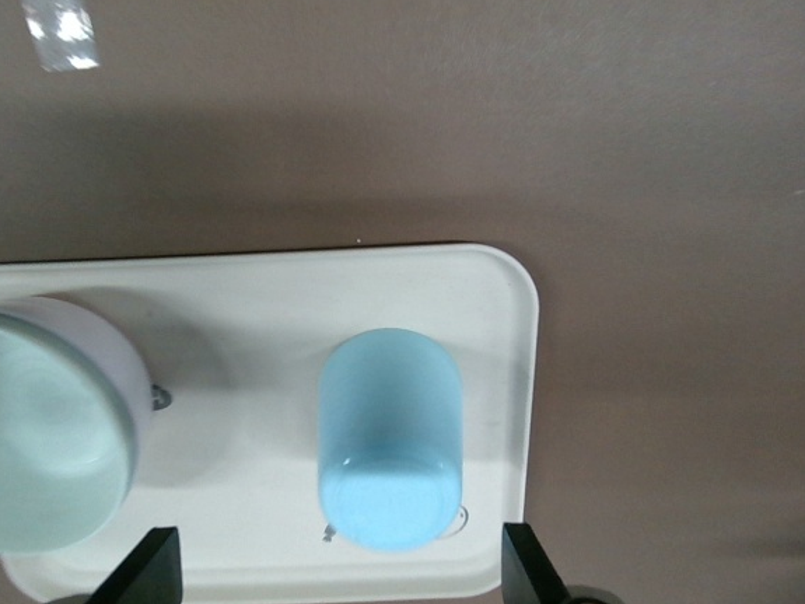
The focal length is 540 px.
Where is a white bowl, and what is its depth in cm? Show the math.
Pixel: (39, 401)
Endpoints: (38, 297), (38, 551)
Apparent size = 551 - 297 = 254 px
True size ~ 12.2 cm
Depth = focal length * true size / apparent size = 540 * 12.2 / 254 = 25.9 cm
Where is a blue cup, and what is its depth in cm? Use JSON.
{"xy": [391, 453], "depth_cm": 20.2}
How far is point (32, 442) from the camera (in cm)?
28.2
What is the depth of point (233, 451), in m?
0.306
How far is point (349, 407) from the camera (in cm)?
23.0
